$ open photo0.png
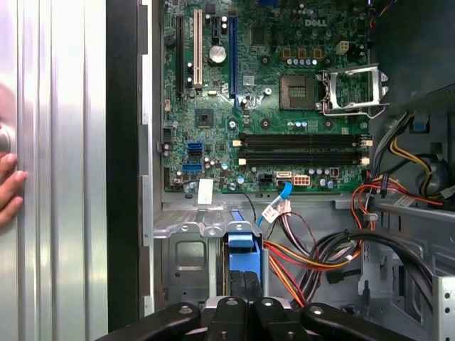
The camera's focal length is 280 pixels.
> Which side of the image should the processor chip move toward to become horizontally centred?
Left.
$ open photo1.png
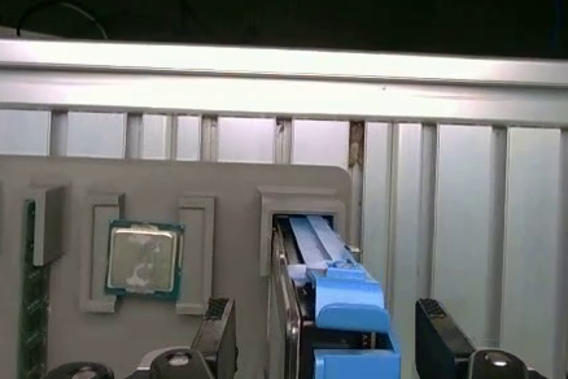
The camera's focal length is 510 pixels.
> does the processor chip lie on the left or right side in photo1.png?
Left.
